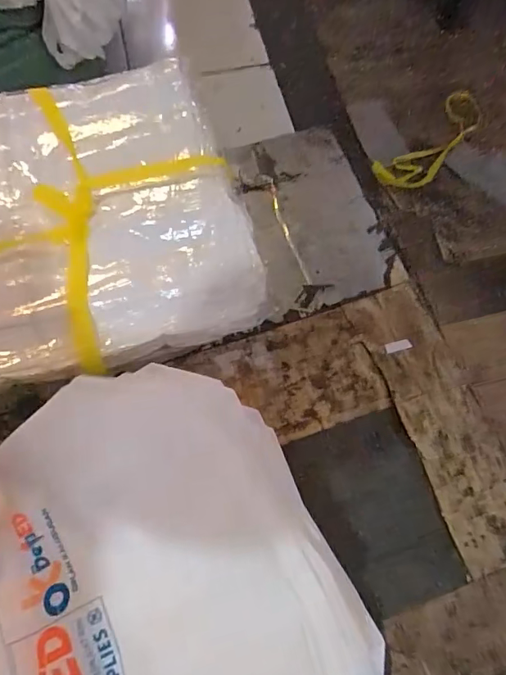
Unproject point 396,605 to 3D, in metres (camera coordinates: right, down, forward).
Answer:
(0.158, 0.295, 0.534)

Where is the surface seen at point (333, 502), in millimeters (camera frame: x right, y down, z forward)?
(97, 199, 585)

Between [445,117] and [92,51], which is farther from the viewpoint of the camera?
[445,117]

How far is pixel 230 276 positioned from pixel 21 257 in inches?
9.50

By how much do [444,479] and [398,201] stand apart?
0.942 metres

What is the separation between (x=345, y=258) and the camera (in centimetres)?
69.2

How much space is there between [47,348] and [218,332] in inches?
7.69

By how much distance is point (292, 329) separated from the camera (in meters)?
0.660

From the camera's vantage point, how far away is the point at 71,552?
16.09 inches

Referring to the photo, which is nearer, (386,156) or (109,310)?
(109,310)

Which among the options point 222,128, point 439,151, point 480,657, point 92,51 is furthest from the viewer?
point 222,128

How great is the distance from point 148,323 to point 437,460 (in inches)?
15.11

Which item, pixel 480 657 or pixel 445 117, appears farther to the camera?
pixel 445 117

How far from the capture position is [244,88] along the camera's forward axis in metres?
1.470

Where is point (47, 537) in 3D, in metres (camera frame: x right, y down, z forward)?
(-0.176, 0.171, 0.414)

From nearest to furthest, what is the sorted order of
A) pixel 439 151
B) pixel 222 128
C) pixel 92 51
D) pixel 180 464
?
pixel 180 464
pixel 92 51
pixel 439 151
pixel 222 128

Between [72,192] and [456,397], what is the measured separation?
53.7cm

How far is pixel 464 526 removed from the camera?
558 millimetres

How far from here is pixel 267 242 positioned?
70.3 centimetres

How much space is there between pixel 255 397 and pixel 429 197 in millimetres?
962

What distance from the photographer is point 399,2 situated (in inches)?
54.32

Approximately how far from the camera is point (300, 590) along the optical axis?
33.2 centimetres

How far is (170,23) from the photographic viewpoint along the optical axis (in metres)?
1.660
